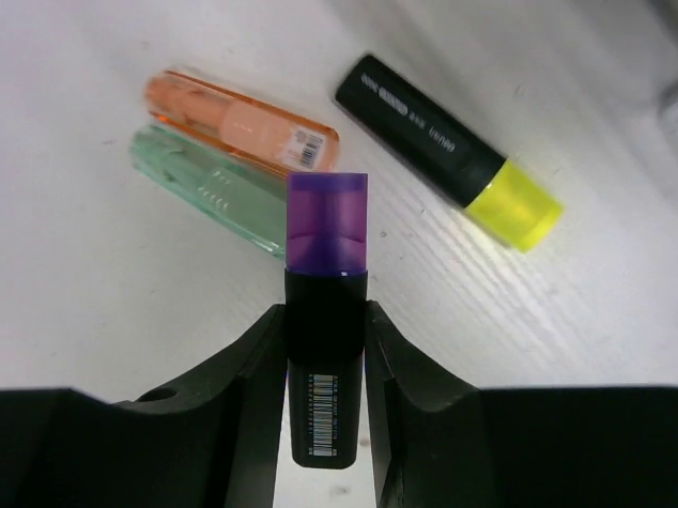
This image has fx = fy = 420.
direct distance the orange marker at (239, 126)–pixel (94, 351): 12.5 cm
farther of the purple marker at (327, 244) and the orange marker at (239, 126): the orange marker
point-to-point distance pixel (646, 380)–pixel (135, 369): 23.9 cm
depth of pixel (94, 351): 19.8 cm
